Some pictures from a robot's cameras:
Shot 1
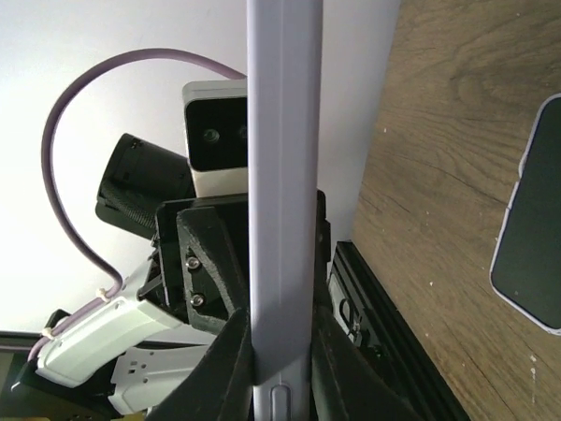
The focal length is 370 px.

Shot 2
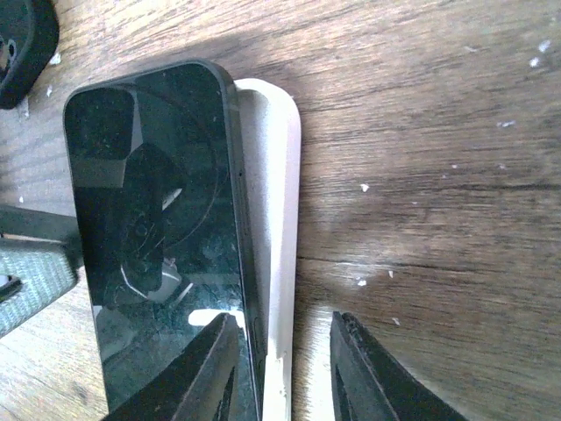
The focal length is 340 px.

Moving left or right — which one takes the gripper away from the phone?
right
